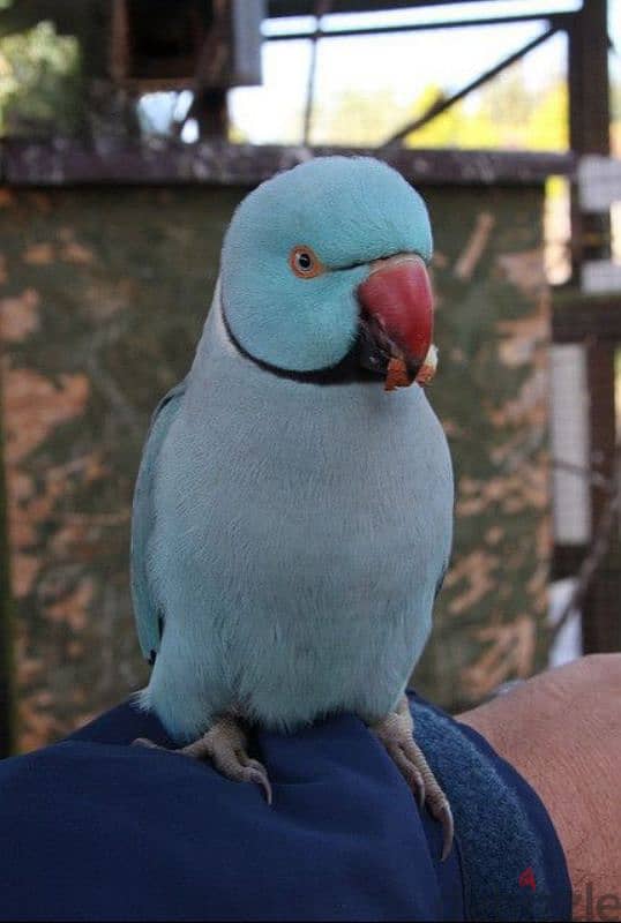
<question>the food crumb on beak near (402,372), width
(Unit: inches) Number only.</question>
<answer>0.4</answer>
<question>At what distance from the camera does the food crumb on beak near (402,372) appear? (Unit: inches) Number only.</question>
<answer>17.8</answer>
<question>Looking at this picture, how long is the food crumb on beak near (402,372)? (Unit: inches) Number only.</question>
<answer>0.6</answer>
